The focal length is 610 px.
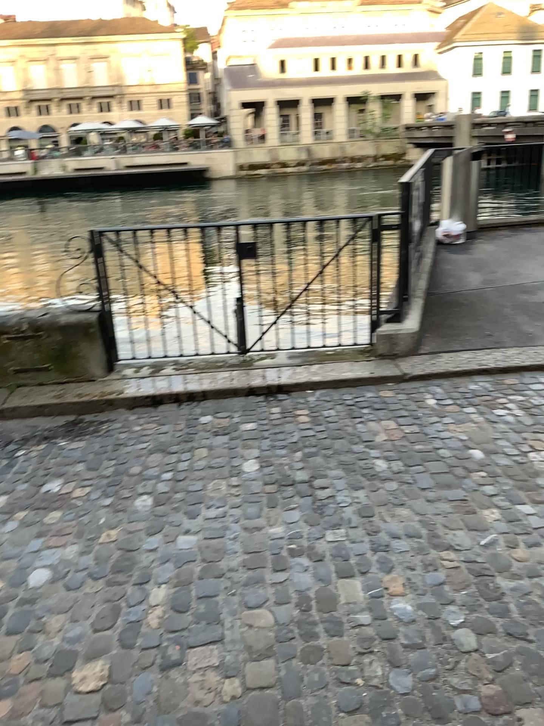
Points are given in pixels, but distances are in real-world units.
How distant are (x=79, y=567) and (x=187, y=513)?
516 millimetres

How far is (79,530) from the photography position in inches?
104

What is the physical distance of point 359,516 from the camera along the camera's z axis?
8.50ft

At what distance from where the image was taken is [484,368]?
4.13m

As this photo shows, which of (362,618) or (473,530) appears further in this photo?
(473,530)

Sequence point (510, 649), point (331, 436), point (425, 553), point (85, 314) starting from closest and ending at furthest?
point (510, 649) < point (425, 553) < point (331, 436) < point (85, 314)

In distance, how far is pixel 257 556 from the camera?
7.79ft

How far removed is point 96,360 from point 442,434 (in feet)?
8.05

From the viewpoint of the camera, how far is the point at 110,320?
4.48m

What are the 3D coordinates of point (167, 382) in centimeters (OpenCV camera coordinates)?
(-74, 15, 423)

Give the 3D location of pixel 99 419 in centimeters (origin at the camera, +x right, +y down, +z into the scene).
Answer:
(-112, 38, 389)

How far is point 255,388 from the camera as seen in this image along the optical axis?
414 cm

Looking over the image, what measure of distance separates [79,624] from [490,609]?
1.39 meters

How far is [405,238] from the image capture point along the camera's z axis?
14.8 feet

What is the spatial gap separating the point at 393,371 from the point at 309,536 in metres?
1.98

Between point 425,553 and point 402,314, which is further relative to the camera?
point 402,314

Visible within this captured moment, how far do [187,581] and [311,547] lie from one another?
0.50m

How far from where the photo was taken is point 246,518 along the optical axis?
8.65ft

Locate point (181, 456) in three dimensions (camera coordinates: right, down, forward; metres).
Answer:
(-0.50, 0.52, 3.27)

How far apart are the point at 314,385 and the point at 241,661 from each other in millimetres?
2432

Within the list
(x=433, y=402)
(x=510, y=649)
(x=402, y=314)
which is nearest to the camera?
(x=510, y=649)

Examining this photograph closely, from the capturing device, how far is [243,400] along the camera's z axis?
4.04 m

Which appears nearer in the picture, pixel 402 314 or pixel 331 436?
pixel 331 436
